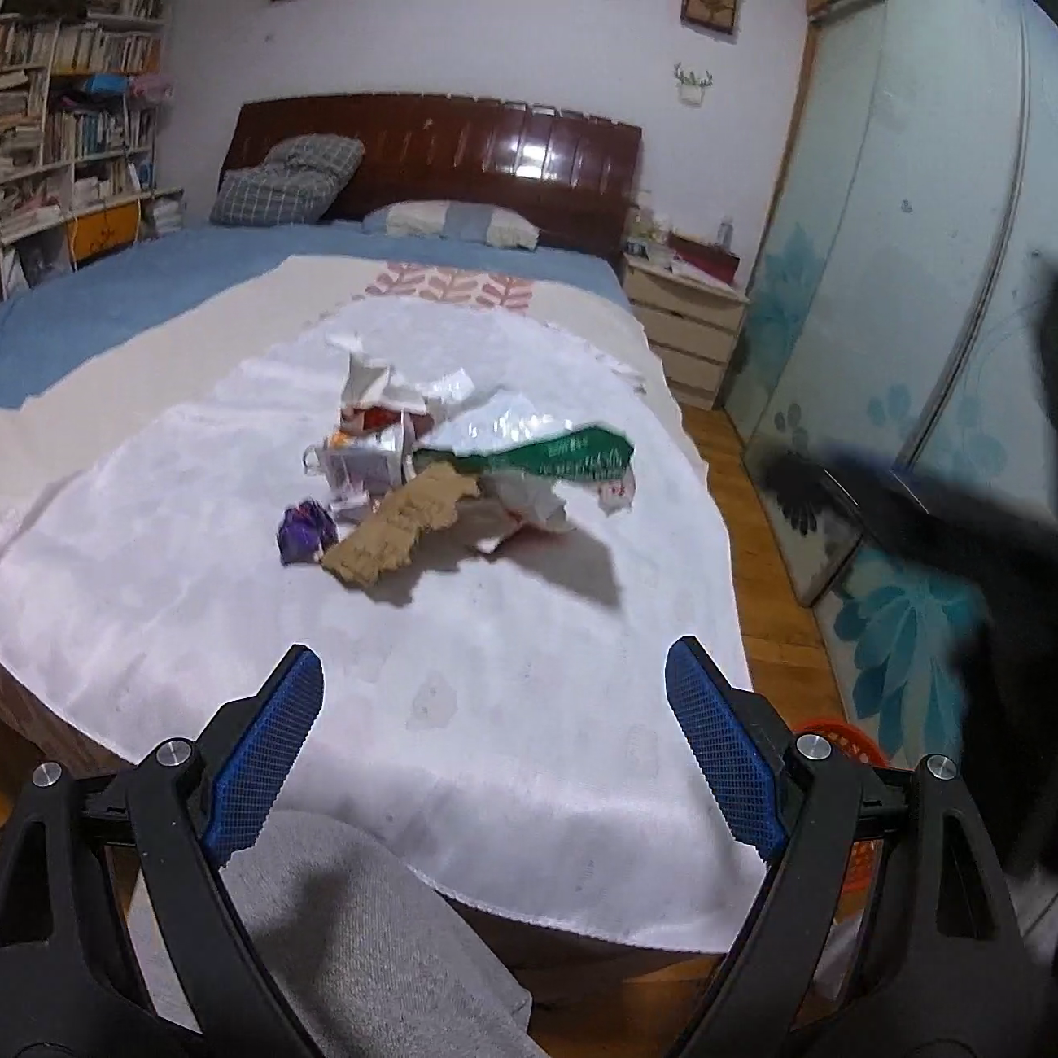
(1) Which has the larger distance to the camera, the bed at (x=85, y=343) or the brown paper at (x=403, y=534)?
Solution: the bed
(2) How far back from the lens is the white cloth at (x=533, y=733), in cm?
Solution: 23.1 cm
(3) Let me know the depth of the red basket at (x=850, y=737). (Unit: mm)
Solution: 566 mm
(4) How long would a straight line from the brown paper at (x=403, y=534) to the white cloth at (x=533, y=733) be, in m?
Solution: 0.134 m
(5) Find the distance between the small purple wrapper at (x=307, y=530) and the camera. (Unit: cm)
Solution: 30.7 cm
